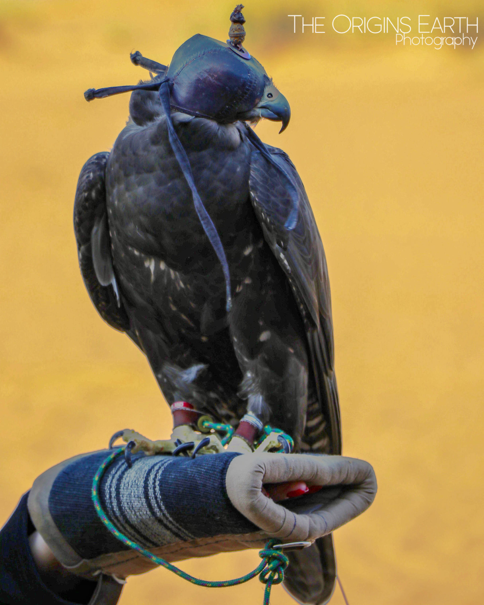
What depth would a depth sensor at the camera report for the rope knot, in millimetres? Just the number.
991
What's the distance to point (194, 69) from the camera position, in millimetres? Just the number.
1082
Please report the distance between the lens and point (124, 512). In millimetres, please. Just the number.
1021
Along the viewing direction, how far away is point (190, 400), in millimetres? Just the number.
1296
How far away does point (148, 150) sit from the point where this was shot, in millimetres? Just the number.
1171
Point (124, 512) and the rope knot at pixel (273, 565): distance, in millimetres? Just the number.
152
